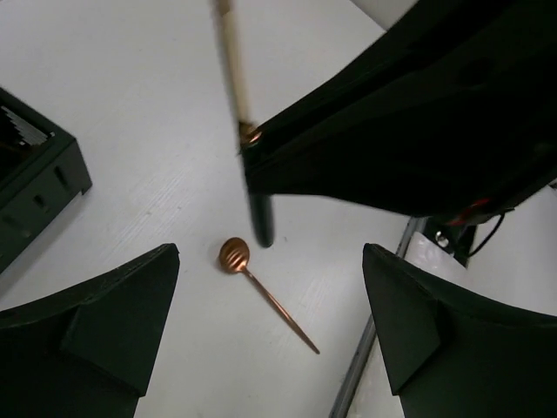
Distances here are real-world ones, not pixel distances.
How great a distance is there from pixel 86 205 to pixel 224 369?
0.27m

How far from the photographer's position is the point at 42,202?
348 millimetres

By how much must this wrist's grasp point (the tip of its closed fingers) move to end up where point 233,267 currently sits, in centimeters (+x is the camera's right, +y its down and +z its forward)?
(-5.9, 5.7, 31.7)

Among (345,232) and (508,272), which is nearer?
(345,232)

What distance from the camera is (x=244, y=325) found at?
0.46 meters

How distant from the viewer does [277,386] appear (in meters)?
0.46

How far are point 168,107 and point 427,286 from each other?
1.649 ft

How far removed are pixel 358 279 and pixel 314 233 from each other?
103mm

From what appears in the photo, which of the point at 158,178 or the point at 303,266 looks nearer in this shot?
the point at 158,178

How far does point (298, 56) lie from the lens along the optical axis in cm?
63.6

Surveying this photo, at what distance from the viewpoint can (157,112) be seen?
50.3 centimetres

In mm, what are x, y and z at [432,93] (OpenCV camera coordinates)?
(44, -35, 99)

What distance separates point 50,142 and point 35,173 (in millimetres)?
33

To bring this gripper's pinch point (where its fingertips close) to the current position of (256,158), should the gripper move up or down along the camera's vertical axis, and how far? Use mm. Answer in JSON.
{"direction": "up", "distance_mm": 36}

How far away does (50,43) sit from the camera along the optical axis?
0.47 m

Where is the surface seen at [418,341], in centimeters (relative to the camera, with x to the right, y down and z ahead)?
(3.6, 3.4, 8.9)

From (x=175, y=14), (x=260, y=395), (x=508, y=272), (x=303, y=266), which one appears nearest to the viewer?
(x=260, y=395)

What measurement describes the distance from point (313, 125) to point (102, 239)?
15.63 inches

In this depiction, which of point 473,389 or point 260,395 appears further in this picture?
point 260,395

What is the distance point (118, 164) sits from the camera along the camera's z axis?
1.515 ft

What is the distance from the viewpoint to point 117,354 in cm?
9.6

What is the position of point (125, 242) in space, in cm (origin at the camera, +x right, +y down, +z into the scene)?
(-20.0, 3.7, 43.8)

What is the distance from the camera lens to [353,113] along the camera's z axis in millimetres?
110

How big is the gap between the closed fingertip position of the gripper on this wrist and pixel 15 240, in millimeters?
333

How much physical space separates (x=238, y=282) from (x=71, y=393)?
0.41 metres

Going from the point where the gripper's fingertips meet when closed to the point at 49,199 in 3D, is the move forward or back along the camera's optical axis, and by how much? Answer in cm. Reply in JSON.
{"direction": "forward", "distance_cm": 20.7}

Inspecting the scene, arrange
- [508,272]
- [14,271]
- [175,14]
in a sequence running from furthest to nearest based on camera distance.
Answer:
[508,272]
[175,14]
[14,271]
